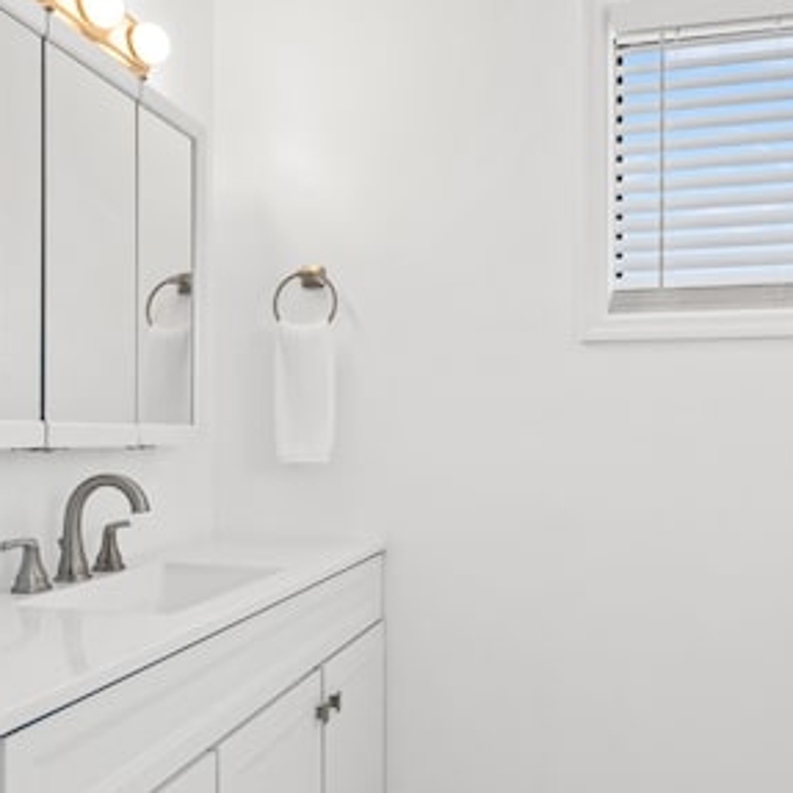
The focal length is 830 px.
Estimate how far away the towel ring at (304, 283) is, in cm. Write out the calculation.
Edges: (271, 296), (339, 296)
Real size ≈ 16.4 cm
Size in the image = 339 - 271 = 68 px
Depth = focal length · real size / size in the image = 830 · 16.4 / 68 = 200.2 cm
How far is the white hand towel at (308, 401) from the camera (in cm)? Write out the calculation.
Edges: (305, 323), (305, 465)
Real size ≈ 33.0 cm
Size in the image = 465 - 323 = 142 px
Depth = focal length · real size / size in the image = 830 · 33.0 / 142 = 192.9 cm
